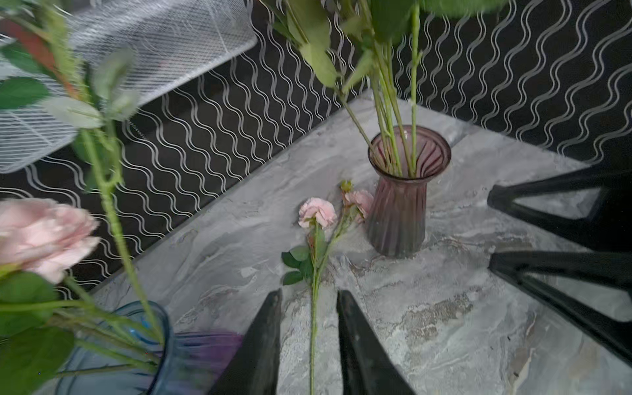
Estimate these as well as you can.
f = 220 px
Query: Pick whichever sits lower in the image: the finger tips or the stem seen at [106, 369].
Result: The stem seen at [106, 369] is lower in the image.
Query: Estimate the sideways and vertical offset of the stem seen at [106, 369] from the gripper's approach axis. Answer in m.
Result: You'd move 0.19 m left and 0.15 m down.
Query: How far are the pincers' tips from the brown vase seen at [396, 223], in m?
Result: My estimate: 0.27 m.
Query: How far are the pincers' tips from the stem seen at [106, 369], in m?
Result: My estimate: 0.25 m.
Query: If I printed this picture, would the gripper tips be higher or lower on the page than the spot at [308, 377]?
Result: The gripper tips are higher in the picture.
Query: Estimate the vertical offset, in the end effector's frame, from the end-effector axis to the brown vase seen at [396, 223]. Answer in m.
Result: The gripper should go 0.11 m down.
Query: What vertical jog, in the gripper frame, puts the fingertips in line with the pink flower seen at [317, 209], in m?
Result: It's 0.15 m down in the gripper's frame.
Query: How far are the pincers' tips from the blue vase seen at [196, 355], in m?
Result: My estimate: 0.24 m.
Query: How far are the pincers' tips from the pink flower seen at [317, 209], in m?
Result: My estimate: 0.36 m.
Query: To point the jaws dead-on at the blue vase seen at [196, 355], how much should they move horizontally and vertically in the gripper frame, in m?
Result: Move 0.13 m left and 0.19 m down.
